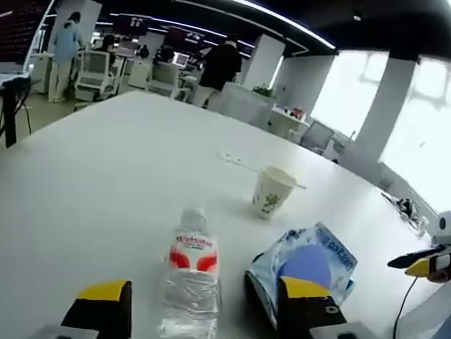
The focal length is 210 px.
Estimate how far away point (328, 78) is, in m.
3.526
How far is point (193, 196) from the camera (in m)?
0.372
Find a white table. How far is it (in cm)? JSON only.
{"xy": [77, 191], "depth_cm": 28.1}
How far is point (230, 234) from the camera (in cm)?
31.8
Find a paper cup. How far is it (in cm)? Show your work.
Pixel: (274, 191)
Endpoints: (256, 181), (283, 201)
Span in pixels = sqrt((283 - 256)^2 + (201 - 181)^2) = 34 px
True span ≈ 5.9 cm
Distance = focal length * true span / span in pixels = 210 * 5.9 / 34 = 36.4 cm
